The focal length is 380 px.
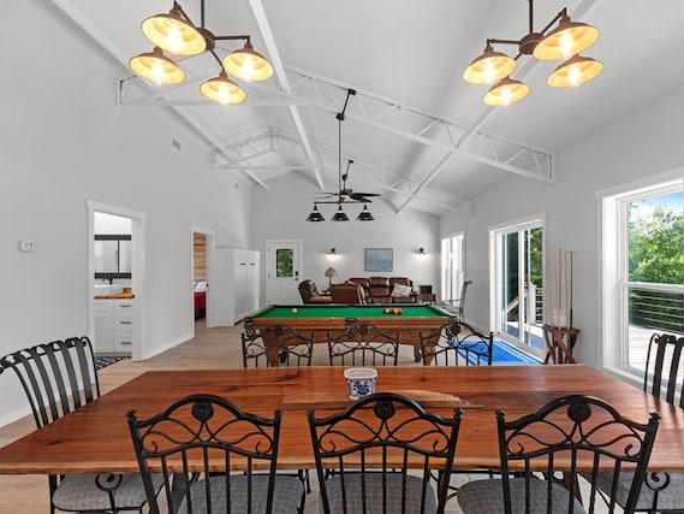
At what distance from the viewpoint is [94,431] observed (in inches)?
58.9

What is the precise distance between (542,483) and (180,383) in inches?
71.2

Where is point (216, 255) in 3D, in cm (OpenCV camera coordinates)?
(-277, -3, 856)

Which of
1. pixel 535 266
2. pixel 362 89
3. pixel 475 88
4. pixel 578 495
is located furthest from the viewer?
pixel 535 266

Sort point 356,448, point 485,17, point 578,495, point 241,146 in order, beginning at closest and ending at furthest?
point 356,448, point 578,495, point 485,17, point 241,146

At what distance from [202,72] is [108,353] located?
175 inches

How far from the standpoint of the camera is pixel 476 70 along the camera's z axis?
2023 millimetres

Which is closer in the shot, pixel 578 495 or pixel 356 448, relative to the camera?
pixel 356 448

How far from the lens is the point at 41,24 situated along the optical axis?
3.87m

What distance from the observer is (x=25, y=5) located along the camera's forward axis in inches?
145

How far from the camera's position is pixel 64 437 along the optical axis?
145cm

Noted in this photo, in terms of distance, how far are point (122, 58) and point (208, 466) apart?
4.68 m

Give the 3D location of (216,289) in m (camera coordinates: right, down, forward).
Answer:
(-2.76, 0.72, 8.53)

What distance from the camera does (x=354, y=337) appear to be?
2.84 meters

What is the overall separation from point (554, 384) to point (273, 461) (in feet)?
5.17

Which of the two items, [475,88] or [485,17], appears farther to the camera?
[475,88]

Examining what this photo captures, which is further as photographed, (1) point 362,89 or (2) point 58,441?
(1) point 362,89

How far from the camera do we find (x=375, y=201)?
1137cm

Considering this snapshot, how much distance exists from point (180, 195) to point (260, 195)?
4.65 m

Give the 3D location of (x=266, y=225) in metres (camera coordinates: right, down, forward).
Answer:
(-2.25, -0.94, 11.47)

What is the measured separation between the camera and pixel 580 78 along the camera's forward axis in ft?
6.44

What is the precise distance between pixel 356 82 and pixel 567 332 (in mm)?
3890

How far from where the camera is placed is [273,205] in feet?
37.6
